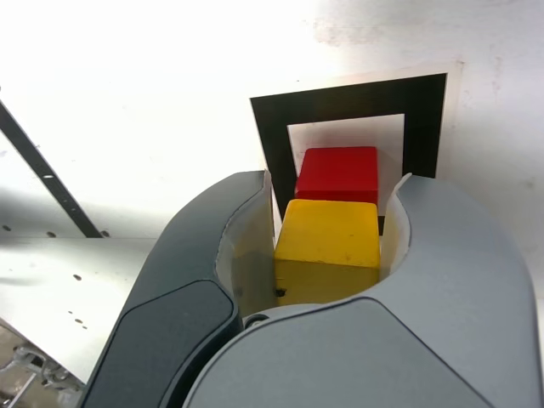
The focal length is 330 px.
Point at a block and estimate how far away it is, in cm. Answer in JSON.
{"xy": [335, 173], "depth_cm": 17.0}
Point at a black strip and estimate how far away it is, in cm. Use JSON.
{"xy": [53, 184], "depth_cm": 26.3}
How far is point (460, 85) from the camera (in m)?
0.15
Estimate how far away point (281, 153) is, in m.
0.20
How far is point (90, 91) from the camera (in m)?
0.20
